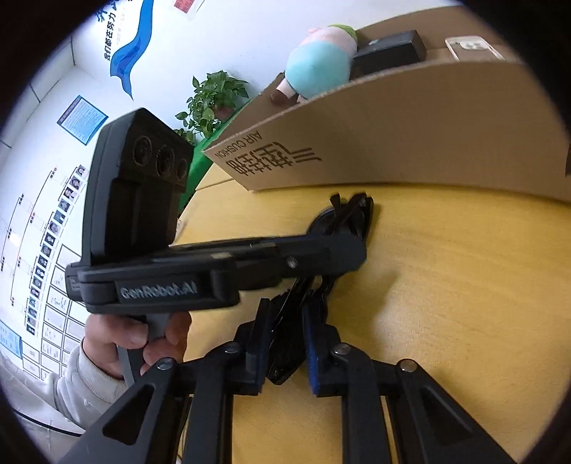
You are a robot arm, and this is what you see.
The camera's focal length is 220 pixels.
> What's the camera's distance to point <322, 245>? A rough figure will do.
From the lens, point <322, 245> is about 0.11 m away.
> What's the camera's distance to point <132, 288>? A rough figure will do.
From the lens, point <132, 288> is about 0.07 m away.
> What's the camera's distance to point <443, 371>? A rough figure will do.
From the lens, point <443, 371> is about 0.07 m away.
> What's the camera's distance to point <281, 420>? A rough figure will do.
From the lens, point <281, 420> is about 0.11 m away.
